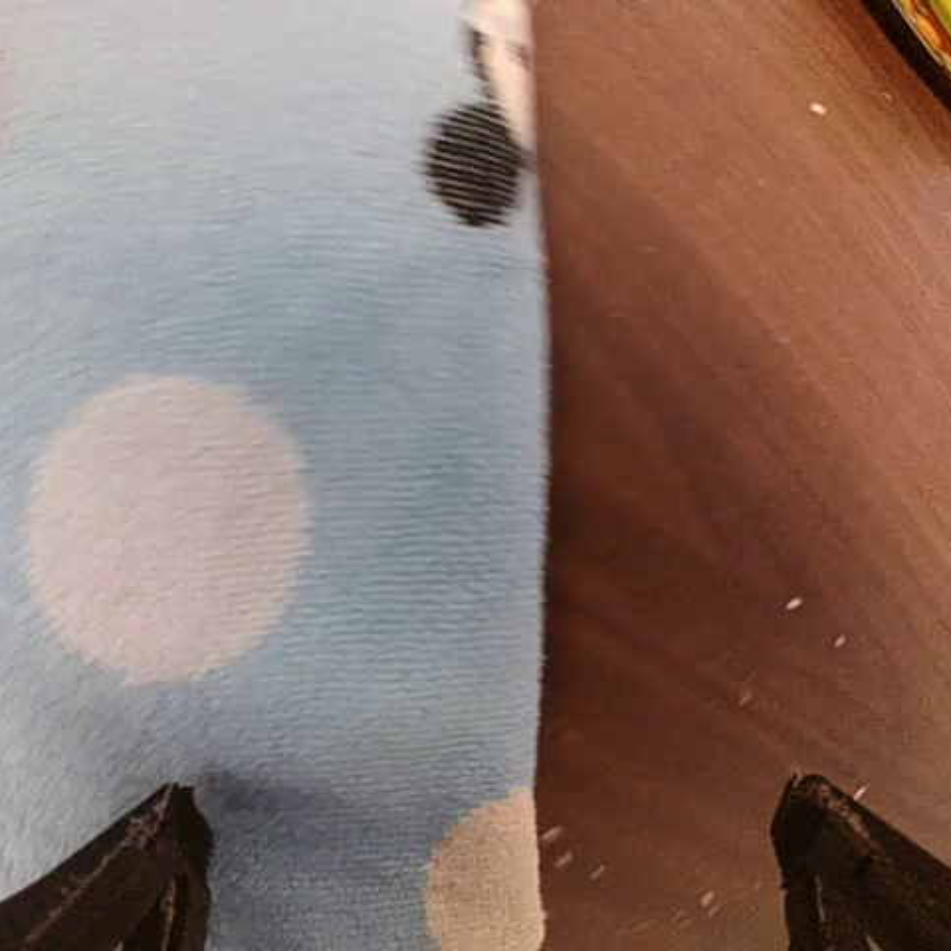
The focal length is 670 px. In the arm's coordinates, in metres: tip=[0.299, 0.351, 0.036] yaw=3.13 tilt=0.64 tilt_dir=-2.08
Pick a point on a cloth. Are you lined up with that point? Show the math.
Cloth: at (193, 286)
Where the gripper would land, going straight down: (456, 792)
Error right in the image ≈ -0.046 m
Error up in the image ≈ 0.087 m
Image right, in the arm's axes = (cos(yaw), sin(yaw)) = (cos(3.13), sin(3.13)) = (-1.000, 0.012)
Image up, in the arm's axes = (-sin(yaw), cos(yaw)) = (-0.012, -1.000)
Move = error right × image right + error up × image up = -0.046 × (-1.000, 0.012) + 0.087 × (-0.012, -1.000) = (0.045, -0.088) m
New position = tip + move = (0.299, 0.351) + (0.045, -0.088) = (0.344, 0.263) m
Distance to move = √(0.045² + (-0.088)²) = 0.099 m
Lined up (within 0.02 m)? 0.099 ≥ 0.02, so no
